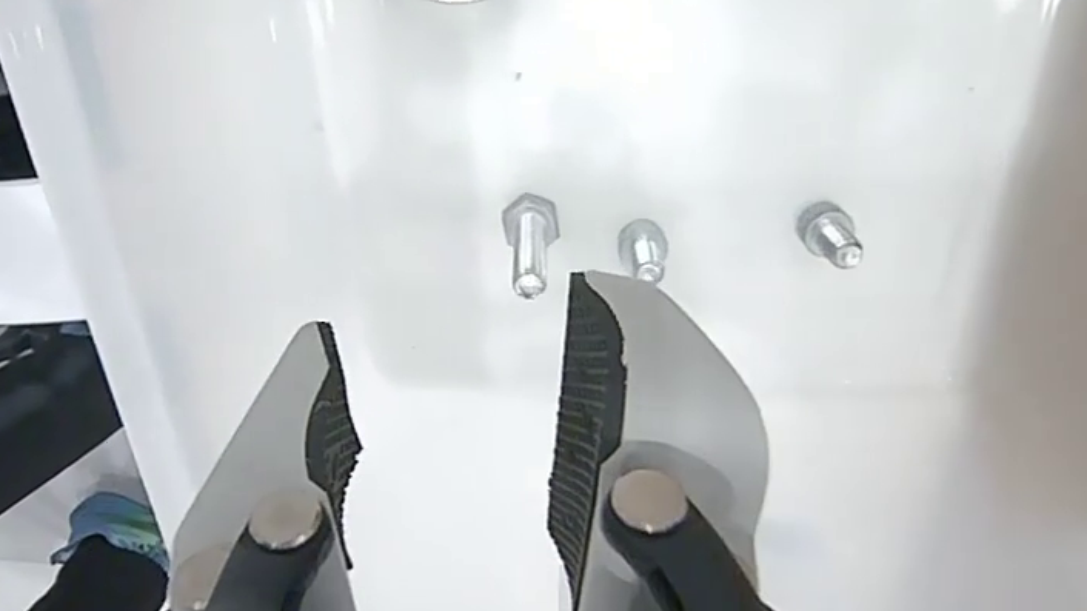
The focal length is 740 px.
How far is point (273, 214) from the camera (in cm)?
19.9
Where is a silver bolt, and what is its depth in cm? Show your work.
Position in the image: (531, 217)
Edges: (525, 193), (541, 295)
Span in the image = √((541 − 525)² + (295 − 193)²) = 103 px
Real span ≈ 2.7 cm
Depth = focal length × real span / span in the image = 740 × 2.7 / 103 = 19.4 cm
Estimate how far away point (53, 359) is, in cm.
84.3
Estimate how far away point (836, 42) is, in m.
0.169
